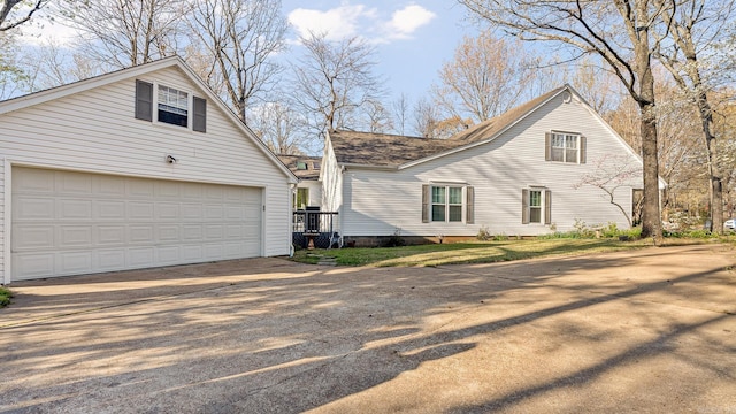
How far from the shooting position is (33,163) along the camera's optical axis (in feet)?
24.4

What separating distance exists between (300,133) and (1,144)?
24454 mm

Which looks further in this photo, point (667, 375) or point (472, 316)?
point (472, 316)

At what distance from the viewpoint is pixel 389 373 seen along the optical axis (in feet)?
10.0

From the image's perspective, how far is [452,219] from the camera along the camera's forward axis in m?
15.6

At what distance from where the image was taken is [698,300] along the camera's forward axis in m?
5.13

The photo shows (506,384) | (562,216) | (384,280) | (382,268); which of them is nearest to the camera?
(506,384)

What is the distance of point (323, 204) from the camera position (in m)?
18.8

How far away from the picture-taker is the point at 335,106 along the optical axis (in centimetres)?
2850

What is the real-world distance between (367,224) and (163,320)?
33.3ft

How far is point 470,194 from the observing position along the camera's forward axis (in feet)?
51.6

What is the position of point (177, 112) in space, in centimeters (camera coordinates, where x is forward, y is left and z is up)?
(984, 495, 247)

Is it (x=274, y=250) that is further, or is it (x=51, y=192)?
(x=274, y=250)

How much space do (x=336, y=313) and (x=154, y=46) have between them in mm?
21098

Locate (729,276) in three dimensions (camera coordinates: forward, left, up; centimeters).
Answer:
(653, -624, -120)

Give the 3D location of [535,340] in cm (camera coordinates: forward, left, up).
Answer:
(375, -166, -133)

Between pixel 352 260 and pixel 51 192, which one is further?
pixel 352 260

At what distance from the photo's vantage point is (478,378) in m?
2.94

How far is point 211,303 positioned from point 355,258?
5269 millimetres

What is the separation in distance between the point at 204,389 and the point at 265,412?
0.64m

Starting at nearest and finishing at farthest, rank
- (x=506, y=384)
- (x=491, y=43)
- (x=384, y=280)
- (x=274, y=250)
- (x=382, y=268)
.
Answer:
1. (x=506, y=384)
2. (x=384, y=280)
3. (x=382, y=268)
4. (x=274, y=250)
5. (x=491, y=43)

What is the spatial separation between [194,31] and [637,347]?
2543cm

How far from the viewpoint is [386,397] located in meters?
2.66
